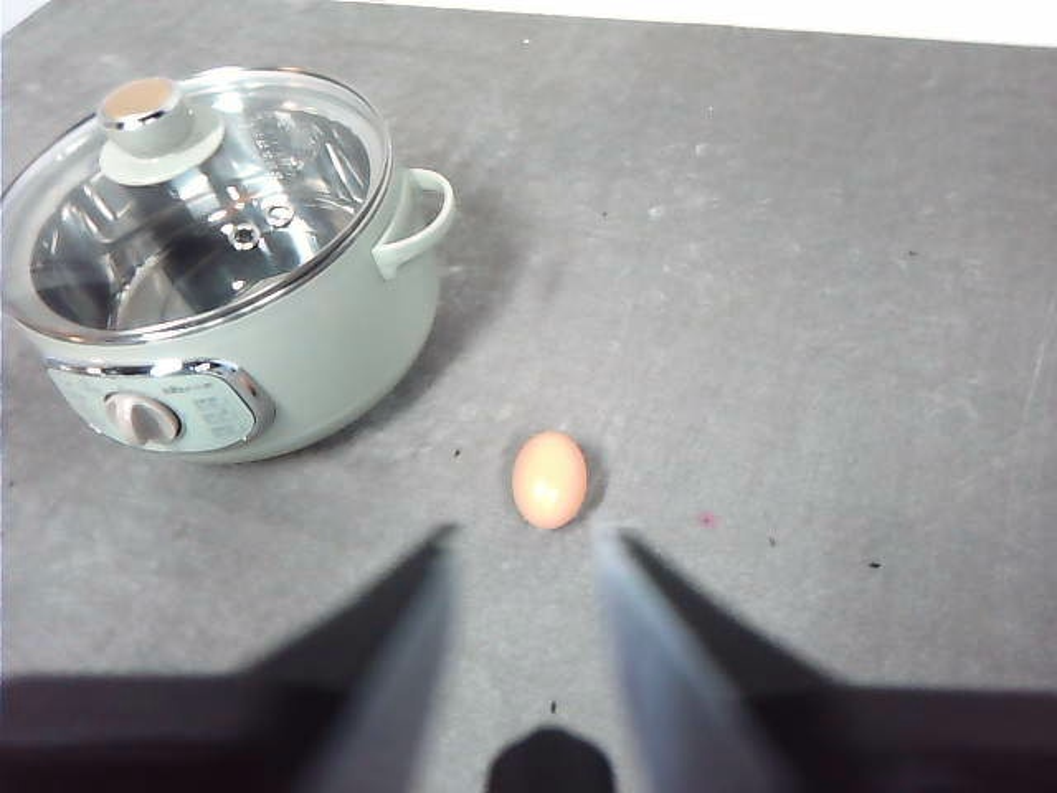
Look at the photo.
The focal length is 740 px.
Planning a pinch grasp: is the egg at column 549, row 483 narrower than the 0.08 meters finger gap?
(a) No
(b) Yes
b
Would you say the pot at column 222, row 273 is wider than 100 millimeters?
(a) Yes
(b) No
a
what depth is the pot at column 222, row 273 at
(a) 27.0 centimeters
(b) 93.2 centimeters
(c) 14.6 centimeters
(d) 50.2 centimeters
d
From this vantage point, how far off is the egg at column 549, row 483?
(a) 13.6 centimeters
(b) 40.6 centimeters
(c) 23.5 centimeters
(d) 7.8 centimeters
b
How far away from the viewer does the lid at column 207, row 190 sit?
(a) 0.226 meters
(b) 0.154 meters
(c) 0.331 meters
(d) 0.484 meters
d
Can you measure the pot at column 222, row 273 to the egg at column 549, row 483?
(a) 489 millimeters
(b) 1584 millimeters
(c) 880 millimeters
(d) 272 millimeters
d
